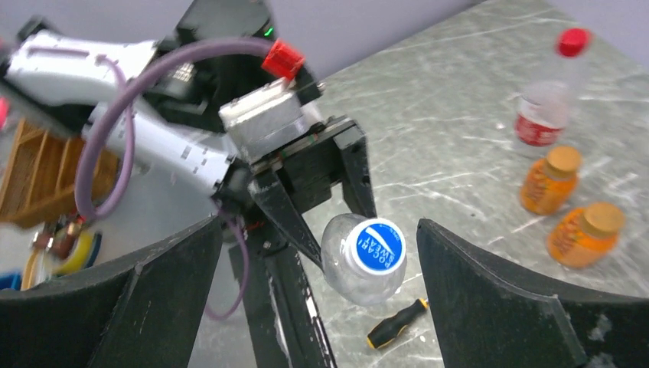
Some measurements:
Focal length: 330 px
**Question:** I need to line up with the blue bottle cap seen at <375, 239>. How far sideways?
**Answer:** 3.0 cm to the right

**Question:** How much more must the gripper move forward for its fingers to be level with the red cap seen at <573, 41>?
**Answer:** 29.4 cm

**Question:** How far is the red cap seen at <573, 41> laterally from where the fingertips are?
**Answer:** 29.0 cm to the right

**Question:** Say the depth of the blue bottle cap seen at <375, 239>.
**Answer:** 17.7 cm

